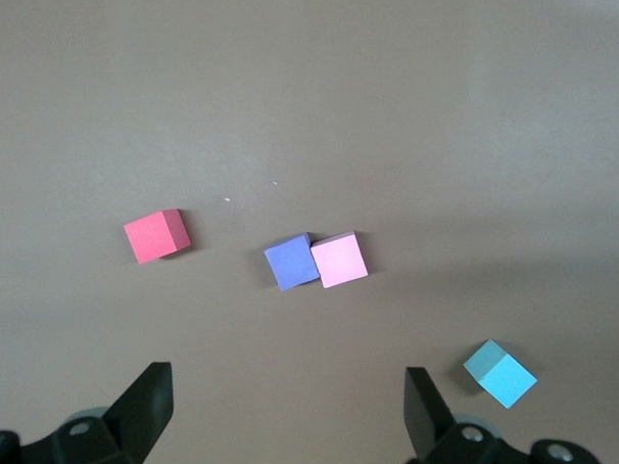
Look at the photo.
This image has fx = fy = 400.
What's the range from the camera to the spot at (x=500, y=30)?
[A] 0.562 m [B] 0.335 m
[A] 0.562 m
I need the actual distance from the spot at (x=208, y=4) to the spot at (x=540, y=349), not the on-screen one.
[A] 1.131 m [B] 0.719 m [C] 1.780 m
[B] 0.719 m
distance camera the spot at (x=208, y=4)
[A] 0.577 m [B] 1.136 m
[A] 0.577 m
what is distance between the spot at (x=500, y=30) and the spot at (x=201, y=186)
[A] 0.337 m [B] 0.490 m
[B] 0.490 m
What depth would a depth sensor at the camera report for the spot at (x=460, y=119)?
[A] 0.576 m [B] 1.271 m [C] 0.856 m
[A] 0.576 m
